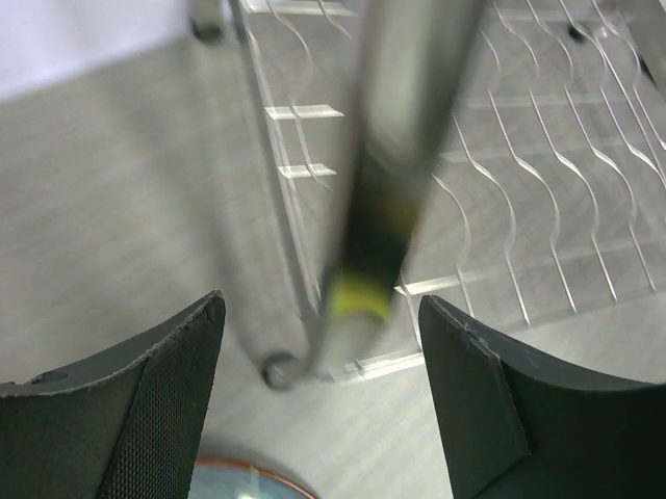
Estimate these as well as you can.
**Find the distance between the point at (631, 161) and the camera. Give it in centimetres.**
About 39.1cm.

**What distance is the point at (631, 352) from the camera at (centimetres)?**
Approximately 32.5cm.

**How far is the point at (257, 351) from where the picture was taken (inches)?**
The camera is 9.9in from the point at (257, 351).

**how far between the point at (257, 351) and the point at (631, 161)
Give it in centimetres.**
About 39.2cm, straight-line.

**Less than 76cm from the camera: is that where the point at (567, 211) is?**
yes

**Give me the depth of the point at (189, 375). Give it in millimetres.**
Its depth is about 110mm.

